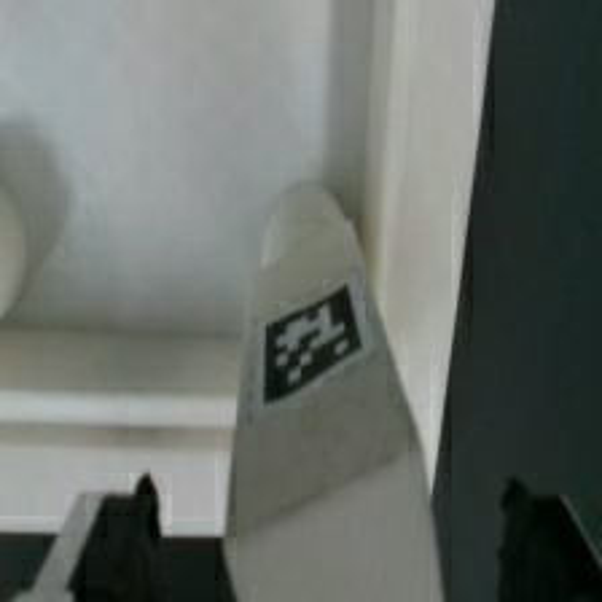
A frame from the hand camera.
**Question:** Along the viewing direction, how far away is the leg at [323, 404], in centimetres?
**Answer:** Roughly 7.9 cm from the viewpoint.

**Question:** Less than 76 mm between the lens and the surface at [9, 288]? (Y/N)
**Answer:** N

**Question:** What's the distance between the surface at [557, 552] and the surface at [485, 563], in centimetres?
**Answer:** Roughly 14.5 cm in a straight line.

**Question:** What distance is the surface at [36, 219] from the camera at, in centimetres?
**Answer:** About 14.8 cm.

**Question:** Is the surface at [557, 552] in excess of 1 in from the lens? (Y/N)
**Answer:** Y

